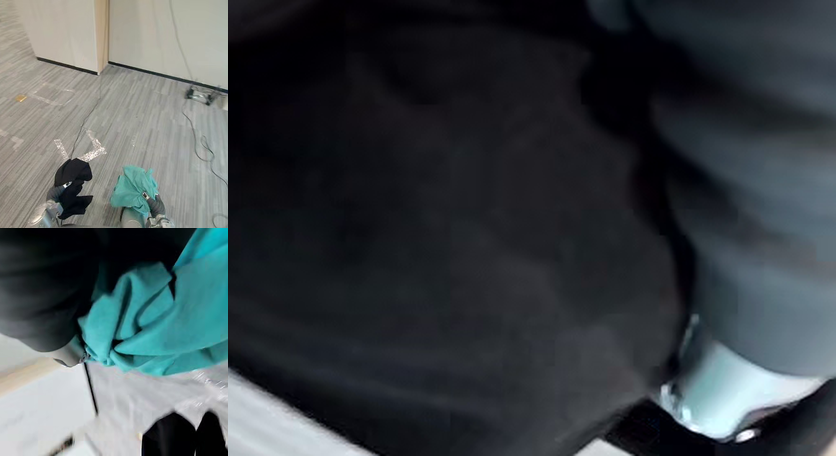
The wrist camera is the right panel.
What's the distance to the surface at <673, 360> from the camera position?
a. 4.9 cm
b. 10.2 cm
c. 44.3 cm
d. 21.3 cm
b
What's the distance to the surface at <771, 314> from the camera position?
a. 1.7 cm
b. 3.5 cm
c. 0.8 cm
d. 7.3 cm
d
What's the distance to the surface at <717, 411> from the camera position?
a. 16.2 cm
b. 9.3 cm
b
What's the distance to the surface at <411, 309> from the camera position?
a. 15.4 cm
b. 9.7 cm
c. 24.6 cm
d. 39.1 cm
b
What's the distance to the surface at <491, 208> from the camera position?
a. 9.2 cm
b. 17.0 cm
a
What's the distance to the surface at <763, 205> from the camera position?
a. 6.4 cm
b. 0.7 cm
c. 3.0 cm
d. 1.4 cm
a
